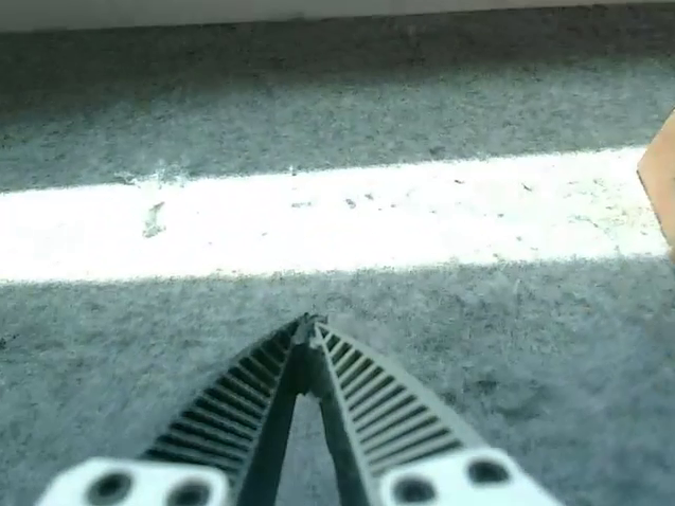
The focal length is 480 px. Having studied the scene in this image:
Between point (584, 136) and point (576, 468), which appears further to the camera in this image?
point (584, 136)

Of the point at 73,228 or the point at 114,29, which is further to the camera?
the point at 114,29

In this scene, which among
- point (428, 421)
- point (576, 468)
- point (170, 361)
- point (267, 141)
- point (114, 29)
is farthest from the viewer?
point (114, 29)

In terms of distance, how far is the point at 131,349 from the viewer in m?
0.237

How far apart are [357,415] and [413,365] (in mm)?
144

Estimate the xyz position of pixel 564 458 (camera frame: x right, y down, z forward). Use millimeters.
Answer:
(98, 89, 208)

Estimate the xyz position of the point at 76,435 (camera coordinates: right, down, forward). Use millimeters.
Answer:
(-116, 81, 213)

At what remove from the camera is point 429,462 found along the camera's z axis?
7.8 cm

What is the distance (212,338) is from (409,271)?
0.110 m

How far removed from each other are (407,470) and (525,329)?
188 millimetres

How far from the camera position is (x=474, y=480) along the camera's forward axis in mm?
75

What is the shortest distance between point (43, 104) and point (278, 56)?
0.175 m

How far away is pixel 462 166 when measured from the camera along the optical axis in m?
0.312

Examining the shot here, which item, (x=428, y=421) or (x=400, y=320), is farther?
(x=400, y=320)

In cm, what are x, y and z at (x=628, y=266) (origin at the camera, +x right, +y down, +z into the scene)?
(16.2, 0.7, 26.7)

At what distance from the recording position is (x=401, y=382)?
0.100 m

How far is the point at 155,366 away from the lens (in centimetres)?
23.2

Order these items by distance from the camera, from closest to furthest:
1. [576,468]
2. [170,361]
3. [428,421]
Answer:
[428,421]
[576,468]
[170,361]

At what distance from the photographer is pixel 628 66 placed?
1.252 ft

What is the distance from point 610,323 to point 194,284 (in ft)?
0.717

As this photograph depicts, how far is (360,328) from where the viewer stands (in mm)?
243

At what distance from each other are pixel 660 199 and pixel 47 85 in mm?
426

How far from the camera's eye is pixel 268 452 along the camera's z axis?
0.092 m
